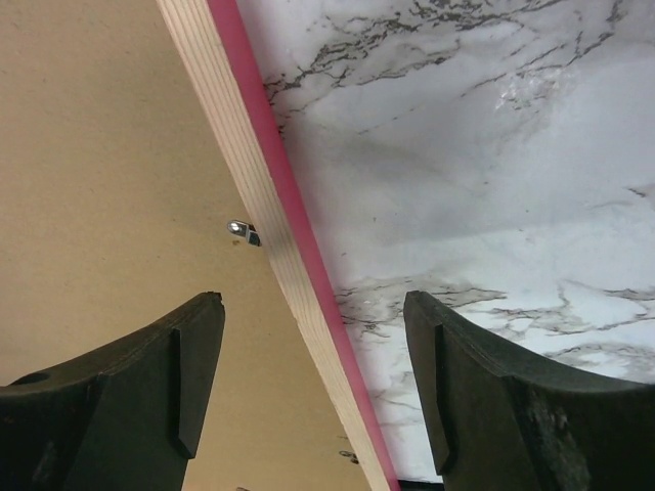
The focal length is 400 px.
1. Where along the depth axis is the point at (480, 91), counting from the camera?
128 mm from the camera.
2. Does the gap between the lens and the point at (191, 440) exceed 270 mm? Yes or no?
no
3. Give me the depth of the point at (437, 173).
Roughly 148 mm.
